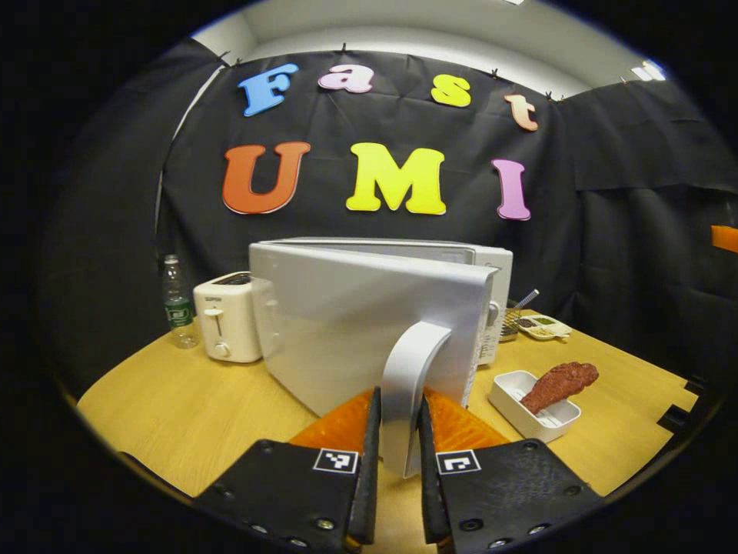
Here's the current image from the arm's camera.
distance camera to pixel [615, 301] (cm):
62
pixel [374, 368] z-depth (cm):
15
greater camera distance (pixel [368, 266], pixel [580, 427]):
pixel [580, 427]
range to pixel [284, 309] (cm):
23
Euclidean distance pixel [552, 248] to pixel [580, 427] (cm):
89
